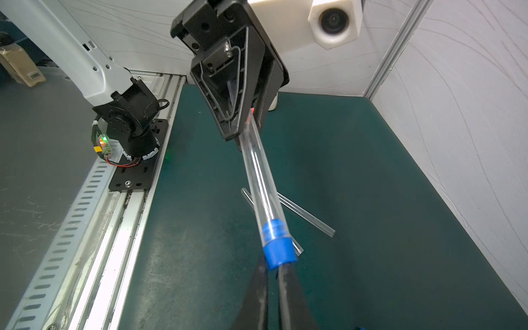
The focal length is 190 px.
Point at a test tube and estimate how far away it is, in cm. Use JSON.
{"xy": [275, 237], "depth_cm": 9.1}
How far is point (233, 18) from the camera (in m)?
0.148
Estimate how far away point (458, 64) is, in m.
0.472
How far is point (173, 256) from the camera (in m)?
0.319
